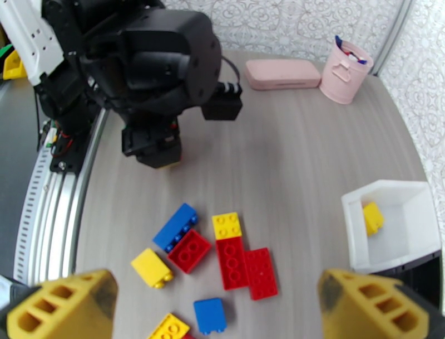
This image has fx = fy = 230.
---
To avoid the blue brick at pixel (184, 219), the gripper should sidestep right.
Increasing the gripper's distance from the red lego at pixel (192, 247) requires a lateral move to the right.
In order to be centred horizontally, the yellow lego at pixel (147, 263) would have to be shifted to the right.
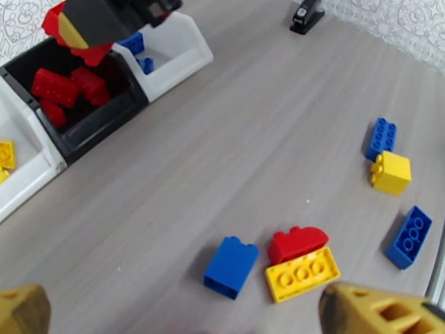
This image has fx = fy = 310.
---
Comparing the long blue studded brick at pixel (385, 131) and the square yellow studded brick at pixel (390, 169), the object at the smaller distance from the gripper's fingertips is the square yellow studded brick.
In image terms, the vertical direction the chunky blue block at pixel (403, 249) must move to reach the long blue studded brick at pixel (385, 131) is up.
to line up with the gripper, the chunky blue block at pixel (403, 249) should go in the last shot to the left.
